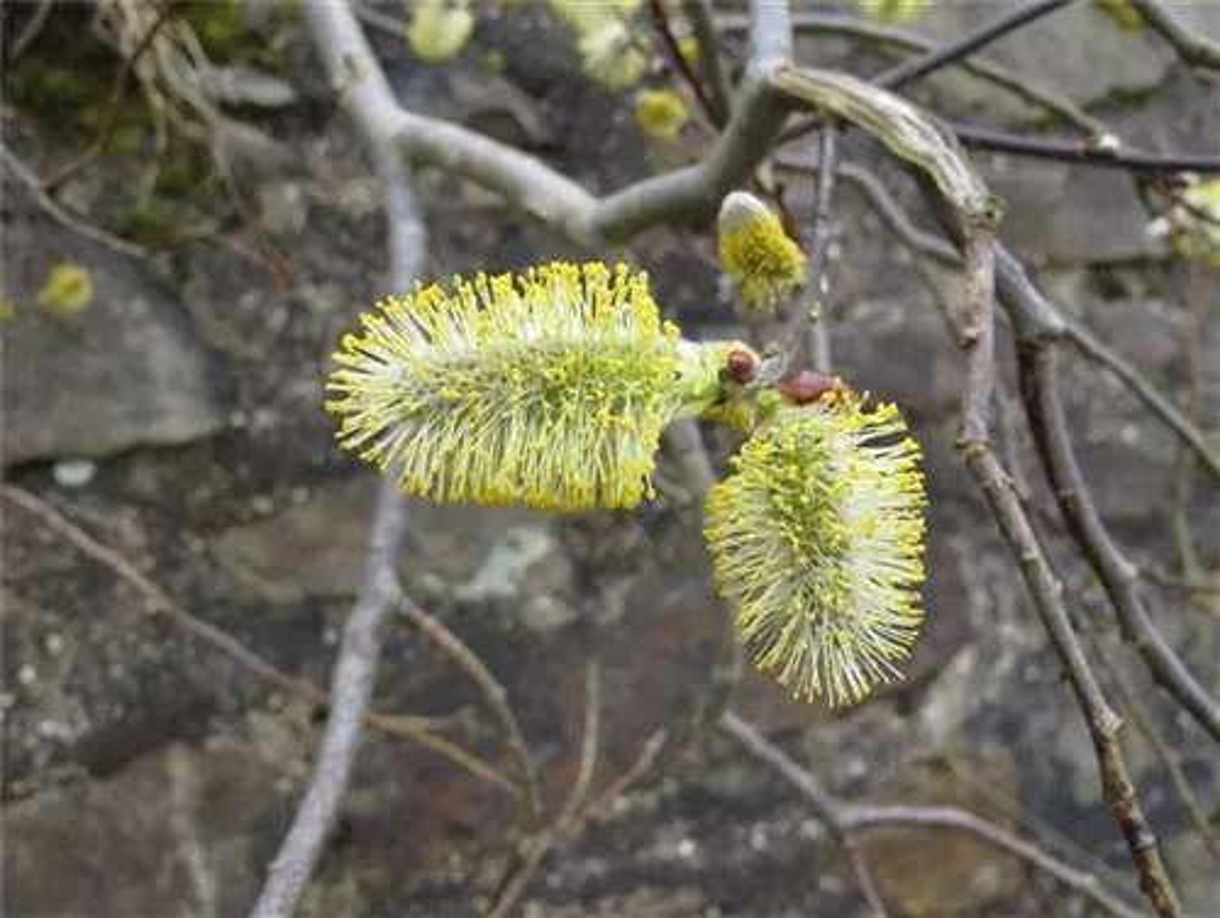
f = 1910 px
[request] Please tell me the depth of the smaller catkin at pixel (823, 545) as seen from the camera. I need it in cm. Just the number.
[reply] 22.0
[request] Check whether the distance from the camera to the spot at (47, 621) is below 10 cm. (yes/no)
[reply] No.
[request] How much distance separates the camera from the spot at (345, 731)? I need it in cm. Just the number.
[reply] 26.0
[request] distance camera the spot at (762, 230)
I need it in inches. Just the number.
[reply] 9.1
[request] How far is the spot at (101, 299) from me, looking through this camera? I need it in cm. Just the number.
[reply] 32.8
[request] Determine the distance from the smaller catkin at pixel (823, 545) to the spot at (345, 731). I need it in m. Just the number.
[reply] 0.078
